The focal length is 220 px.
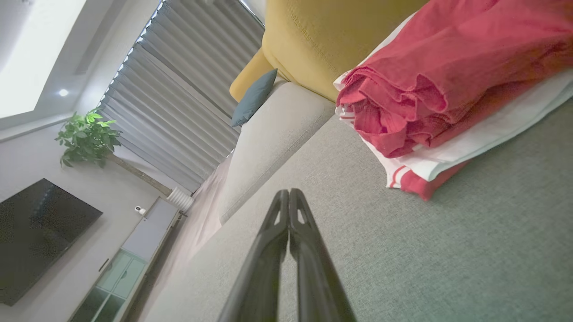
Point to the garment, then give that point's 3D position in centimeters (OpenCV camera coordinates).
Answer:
(447, 84), at (10.2, -6.0, 13.7)

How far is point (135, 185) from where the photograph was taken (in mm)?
3282

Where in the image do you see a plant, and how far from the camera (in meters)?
(87, 136), 2.800 meters

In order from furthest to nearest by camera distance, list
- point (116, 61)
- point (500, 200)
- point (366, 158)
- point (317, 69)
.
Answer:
1. point (116, 61)
2. point (317, 69)
3. point (366, 158)
4. point (500, 200)

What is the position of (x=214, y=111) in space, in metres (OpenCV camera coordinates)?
(-1.212, -1.132, 3.666)

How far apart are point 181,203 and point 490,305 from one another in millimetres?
3768

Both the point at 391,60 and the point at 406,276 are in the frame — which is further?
the point at 391,60

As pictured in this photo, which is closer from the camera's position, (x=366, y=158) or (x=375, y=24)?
(x=366, y=158)

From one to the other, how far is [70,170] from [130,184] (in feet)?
2.339

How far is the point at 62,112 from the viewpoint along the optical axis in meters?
3.267

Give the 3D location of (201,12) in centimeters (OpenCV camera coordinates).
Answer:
(-121.6, -237.5, 307.5)

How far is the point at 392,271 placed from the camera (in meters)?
0.164

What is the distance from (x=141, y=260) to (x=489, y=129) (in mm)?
2844

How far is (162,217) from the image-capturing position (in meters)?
2.866

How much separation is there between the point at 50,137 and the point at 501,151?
4.262 meters

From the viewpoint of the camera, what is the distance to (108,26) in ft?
9.421

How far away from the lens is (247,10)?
10.198 feet

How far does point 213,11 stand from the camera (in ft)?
10.107

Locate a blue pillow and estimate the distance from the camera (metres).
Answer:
[255,95], 1.692 metres

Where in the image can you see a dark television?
(35, 232)

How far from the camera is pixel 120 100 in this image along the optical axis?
3472 mm
